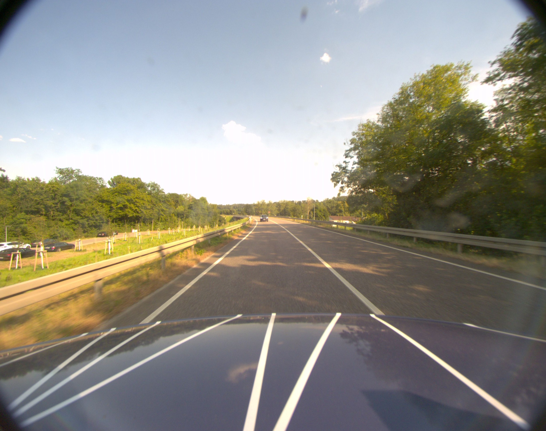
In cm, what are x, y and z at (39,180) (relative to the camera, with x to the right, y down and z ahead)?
(-5107, -798, 4166)

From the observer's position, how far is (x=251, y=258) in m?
7.38

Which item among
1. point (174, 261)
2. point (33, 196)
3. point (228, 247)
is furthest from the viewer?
point (33, 196)

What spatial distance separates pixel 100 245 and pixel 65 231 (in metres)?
13.0

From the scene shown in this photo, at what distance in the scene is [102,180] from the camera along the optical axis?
68.1 m

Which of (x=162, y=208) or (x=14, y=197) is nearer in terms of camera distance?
(x=14, y=197)

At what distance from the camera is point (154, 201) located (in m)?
73.5

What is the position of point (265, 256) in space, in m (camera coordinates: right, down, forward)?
(-0.36, 1.55, 7.73)

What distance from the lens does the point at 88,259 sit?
21.8 metres

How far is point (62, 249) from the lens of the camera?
31.8 metres

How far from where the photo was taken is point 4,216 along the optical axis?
33.3m

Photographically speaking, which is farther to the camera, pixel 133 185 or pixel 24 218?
pixel 133 185

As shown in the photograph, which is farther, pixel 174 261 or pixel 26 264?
pixel 26 264

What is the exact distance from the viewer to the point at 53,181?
47515mm

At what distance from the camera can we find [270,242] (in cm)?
1127

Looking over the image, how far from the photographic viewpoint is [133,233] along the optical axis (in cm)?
6225

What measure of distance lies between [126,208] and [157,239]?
36.6 meters

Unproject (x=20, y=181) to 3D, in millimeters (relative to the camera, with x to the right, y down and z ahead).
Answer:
(-50852, -7273, 38410)

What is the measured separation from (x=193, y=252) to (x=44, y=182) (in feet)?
185

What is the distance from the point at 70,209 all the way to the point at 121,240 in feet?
51.6

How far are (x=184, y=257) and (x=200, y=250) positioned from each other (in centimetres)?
152

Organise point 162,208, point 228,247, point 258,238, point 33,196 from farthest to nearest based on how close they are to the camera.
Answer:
point 162,208 → point 33,196 → point 258,238 → point 228,247

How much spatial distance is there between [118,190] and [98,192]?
7.92 metres
